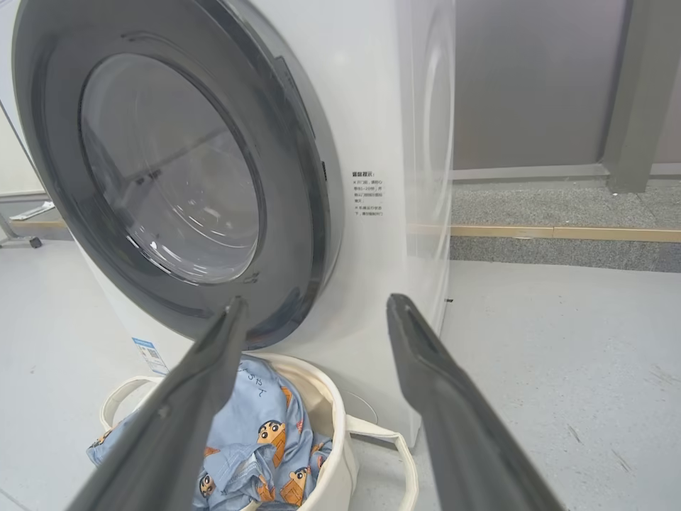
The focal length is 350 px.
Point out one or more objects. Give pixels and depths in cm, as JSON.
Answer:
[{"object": "clothes", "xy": [262, 439], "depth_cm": 43.6}, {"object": "door", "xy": [170, 177], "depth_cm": 50.1}]

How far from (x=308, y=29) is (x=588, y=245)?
957mm

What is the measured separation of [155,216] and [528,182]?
45.56 inches

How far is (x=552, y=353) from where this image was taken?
74.4cm

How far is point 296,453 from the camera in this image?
451 millimetres

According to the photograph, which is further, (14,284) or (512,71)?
(14,284)

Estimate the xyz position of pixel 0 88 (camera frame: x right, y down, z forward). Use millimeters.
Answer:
(-487, -240, 445)

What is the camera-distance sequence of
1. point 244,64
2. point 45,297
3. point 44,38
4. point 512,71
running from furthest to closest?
point 45,297 > point 512,71 > point 44,38 > point 244,64

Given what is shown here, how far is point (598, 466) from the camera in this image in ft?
1.785

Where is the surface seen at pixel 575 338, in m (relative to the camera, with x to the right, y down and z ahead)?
(0.503, 0.178, 0.772)

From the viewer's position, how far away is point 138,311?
0.660m

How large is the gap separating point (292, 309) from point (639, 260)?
38.30 inches

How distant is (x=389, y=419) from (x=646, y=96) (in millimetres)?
1052

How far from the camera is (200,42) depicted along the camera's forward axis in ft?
0.991

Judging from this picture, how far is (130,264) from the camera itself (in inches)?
21.14

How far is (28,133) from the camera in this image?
0.435 metres

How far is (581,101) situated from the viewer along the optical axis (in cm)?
107.2

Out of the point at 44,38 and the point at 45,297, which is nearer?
the point at 44,38
